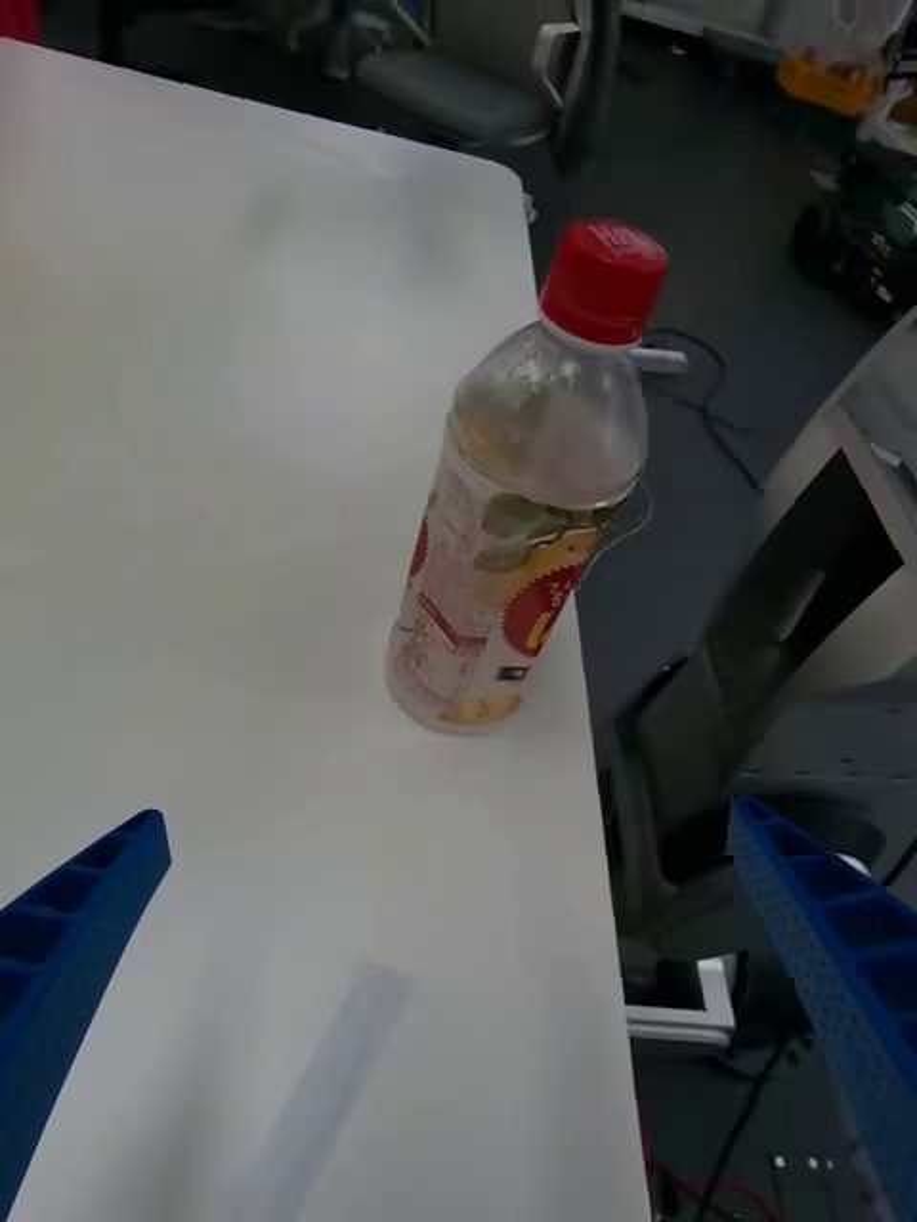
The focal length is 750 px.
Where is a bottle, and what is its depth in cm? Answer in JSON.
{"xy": [539, 455], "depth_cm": 23.0}
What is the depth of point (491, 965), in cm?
28.9
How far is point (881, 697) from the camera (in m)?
0.354
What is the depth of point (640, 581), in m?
1.702
